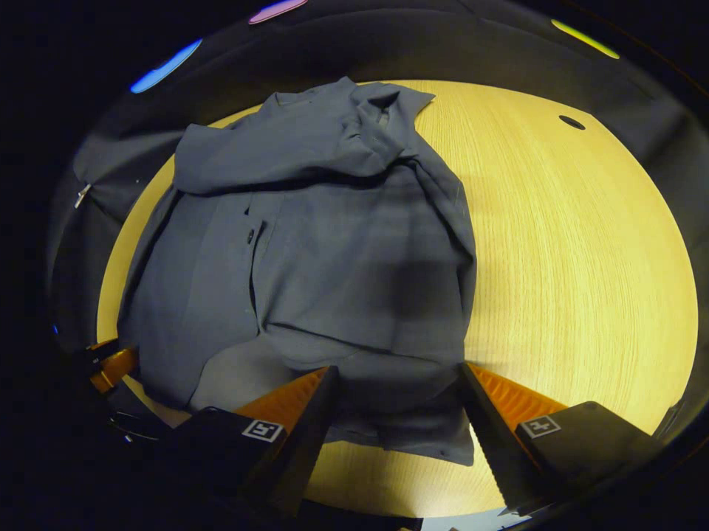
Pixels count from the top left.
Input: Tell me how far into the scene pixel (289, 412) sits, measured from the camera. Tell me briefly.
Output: The range from the camera to pixel (289, 412) is 8.7 cm.
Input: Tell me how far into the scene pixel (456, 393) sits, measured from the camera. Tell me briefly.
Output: The range from the camera to pixel (456, 393) is 12.2 cm.
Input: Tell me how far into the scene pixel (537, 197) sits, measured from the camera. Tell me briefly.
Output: The range from the camera to pixel (537, 197) is 17.3 cm.
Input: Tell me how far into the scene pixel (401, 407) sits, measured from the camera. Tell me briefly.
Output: The range from the camera to pixel (401, 407) is 12.4 cm.
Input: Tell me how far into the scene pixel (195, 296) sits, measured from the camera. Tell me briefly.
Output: The range from the camera to pixel (195, 296) is 19.3 cm.
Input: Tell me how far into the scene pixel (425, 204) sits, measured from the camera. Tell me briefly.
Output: The range from the camera to pixel (425, 204) is 18.4 cm.
